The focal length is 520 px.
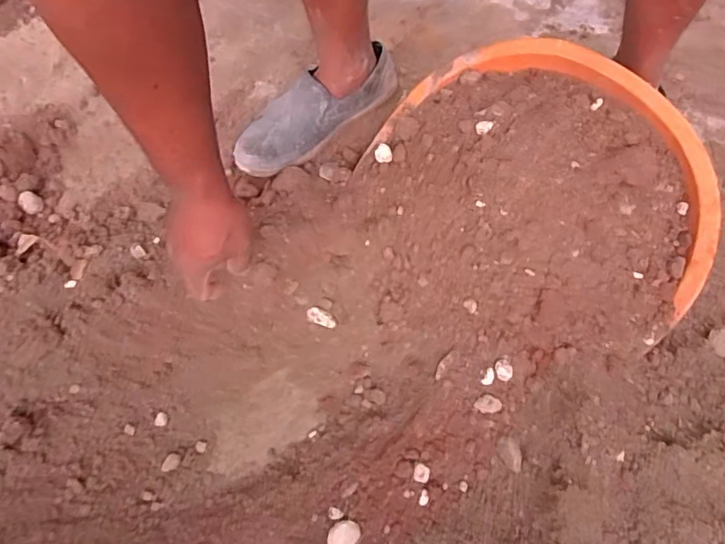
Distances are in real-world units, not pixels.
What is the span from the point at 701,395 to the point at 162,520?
588mm

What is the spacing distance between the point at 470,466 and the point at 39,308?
1.652 feet

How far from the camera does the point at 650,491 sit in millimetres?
485

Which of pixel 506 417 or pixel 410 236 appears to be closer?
pixel 506 417

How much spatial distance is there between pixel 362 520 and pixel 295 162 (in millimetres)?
448

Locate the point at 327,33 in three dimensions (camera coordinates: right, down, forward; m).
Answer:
(-0.044, -0.317, 0.665)

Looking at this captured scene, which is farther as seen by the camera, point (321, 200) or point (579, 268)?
point (321, 200)

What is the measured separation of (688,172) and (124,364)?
696mm

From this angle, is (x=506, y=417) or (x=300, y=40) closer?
(x=506, y=417)

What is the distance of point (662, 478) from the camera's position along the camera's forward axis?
48.6 cm

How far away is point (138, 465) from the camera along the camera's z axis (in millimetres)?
622

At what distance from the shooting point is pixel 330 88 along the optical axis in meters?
0.707

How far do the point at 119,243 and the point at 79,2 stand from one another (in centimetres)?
43.8

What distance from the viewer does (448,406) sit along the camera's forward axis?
0.563m

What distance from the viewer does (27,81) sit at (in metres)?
0.838

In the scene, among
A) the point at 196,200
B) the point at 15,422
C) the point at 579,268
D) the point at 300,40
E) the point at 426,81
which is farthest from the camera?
the point at 300,40

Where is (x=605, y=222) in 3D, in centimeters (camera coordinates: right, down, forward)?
(26.8, -5.6, 54.3)

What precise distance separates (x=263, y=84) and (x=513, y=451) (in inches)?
25.03

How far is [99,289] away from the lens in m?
0.652

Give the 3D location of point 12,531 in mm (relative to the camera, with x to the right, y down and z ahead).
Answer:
(-317, 233, 563)

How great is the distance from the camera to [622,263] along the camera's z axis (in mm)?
549

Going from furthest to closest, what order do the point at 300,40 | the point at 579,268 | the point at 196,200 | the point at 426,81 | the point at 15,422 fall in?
the point at 300,40 → the point at 426,81 → the point at 15,422 → the point at 579,268 → the point at 196,200

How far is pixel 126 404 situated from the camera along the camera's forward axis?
2.110 ft
